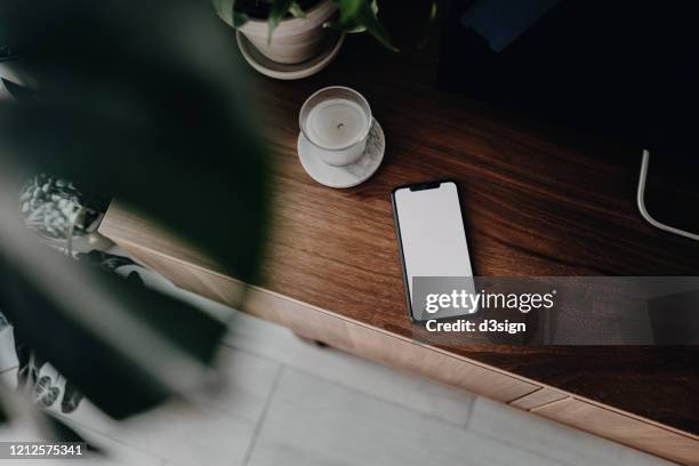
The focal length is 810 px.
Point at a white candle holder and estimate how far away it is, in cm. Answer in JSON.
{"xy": [339, 137], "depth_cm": 84.1}
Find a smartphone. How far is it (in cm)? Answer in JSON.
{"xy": [431, 236], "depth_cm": 84.6}
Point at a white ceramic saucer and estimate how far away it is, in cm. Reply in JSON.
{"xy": [286, 67], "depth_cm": 87.5}
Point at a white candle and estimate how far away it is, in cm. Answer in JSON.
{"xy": [336, 123], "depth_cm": 84.4}
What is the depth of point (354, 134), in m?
0.84
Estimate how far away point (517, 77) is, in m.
0.79
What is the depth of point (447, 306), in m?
0.83
